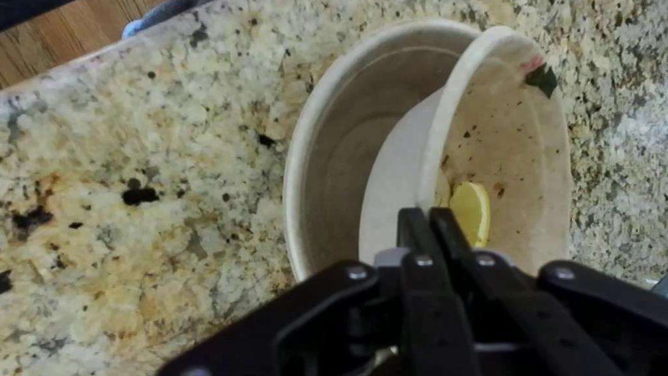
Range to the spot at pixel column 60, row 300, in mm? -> 241 mm, roughly.
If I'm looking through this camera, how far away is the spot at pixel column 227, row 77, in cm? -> The spot at pixel column 227, row 77 sits about 27.7 cm away.
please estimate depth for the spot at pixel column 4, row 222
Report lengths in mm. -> That's 230 mm.
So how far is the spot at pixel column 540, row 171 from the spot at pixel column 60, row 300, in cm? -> approx 25.5 cm
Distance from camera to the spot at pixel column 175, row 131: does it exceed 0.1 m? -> yes
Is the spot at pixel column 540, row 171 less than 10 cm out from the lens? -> no
